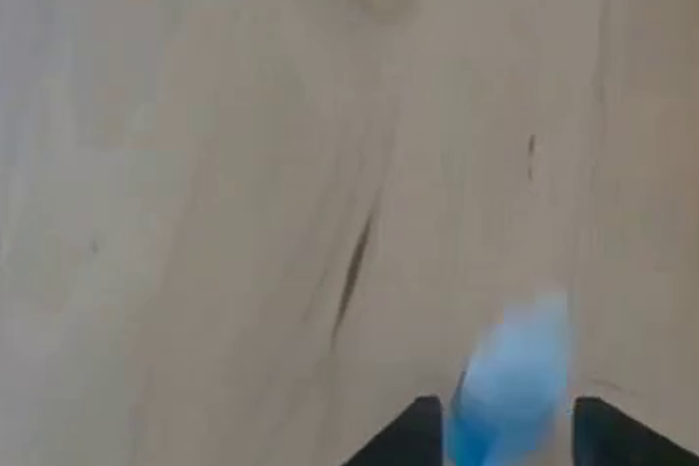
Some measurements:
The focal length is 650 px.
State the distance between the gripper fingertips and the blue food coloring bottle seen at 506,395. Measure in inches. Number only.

0.5

